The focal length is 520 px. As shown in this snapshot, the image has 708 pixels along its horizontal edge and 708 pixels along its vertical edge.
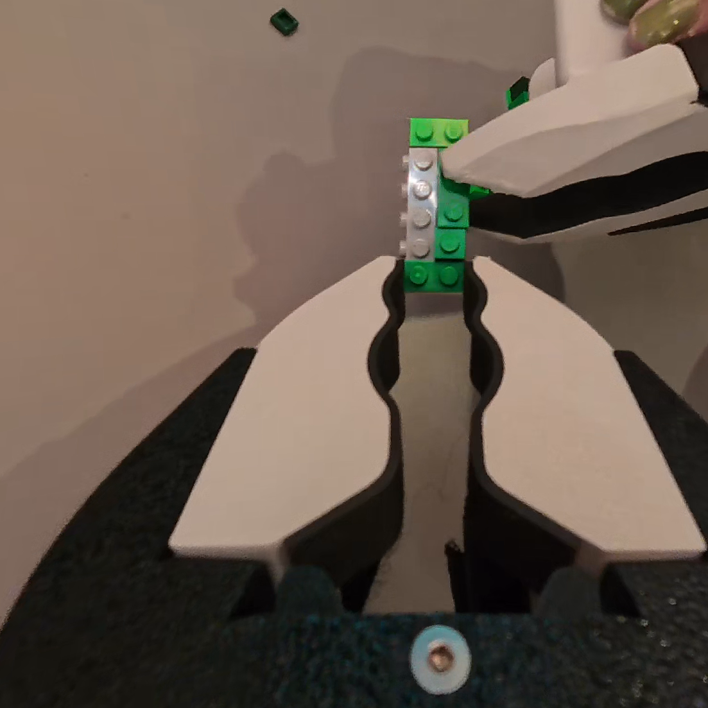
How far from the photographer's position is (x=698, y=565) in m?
0.059

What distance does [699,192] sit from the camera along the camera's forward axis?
0.425 ft

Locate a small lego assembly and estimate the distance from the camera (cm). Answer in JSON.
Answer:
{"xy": [435, 207], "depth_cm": 13.3}

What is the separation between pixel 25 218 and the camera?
0.158 meters

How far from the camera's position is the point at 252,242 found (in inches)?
7.12

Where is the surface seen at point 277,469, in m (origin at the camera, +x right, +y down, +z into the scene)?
(-0.009, 0.015, 0.077)

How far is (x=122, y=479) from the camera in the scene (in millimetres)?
79

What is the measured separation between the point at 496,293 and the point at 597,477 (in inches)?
1.88

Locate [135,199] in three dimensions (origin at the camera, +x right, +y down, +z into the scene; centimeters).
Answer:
(-6.5, -5.0, 16.9)

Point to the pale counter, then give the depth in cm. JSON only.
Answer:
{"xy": [51, 17], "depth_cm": 16.8}

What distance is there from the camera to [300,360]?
0.095 meters

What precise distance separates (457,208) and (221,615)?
100 mm

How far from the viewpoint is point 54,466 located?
0.503 ft

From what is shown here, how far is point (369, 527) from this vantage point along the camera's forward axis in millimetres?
75

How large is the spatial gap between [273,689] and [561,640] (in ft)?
0.091
